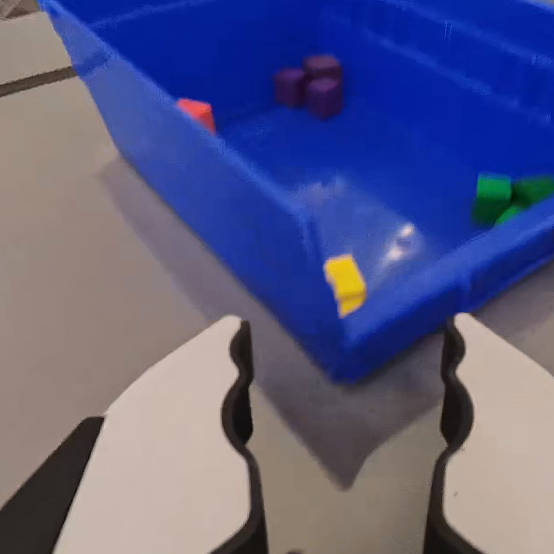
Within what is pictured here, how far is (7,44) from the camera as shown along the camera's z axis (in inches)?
22.66

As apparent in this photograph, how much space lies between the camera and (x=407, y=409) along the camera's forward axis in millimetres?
216

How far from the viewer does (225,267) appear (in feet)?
0.99

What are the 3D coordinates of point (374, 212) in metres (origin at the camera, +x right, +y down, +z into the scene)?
(0.066, -0.040, 0.325)

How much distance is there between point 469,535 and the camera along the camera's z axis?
0.06 metres

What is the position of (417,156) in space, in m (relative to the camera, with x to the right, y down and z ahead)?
(0.106, -0.085, 0.370)

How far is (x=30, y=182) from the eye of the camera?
385 millimetres

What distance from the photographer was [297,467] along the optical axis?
0.20 metres

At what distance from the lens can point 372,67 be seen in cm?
40.7

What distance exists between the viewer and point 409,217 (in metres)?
0.32

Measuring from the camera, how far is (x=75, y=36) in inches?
12.07
